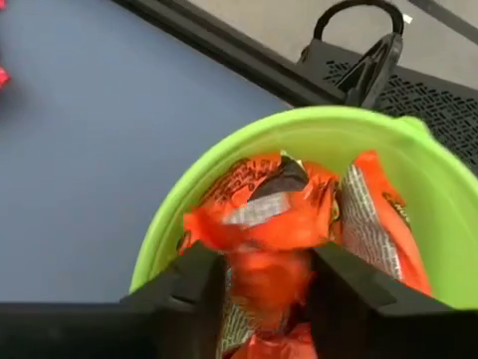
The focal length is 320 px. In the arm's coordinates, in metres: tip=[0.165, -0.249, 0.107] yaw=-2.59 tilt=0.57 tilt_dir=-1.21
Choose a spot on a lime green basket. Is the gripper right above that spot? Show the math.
Lime green basket: at (464, 238)
Where the gripper would land: (264, 235)
Gap right in the picture: about 0.086 m
Gap up in the picture: about 0.000 m
Picture right, in the arm's axes = (cos(yaw), sin(yaw)) = (cos(-2.59), sin(-2.59)) = (-0.852, -0.524)
Picture up, in the arm's axes = (-sin(yaw), cos(yaw)) = (0.524, -0.852)
Move = gap right * picture right + gap up * picture up = 0.086 * (-0.852, -0.524) + 0.000 * (0.524, -0.852) = (-0.073, -0.045) m
Goal = tip + move = (0.165, -0.249) + (-0.073, -0.045) = (0.092, -0.294) m
Length of the move = sqrt((-0.073)^2 + (-0.045)^2) = 0.086 m
Lined up (within 0.02 m)? 0.086 >= 0.02, so no
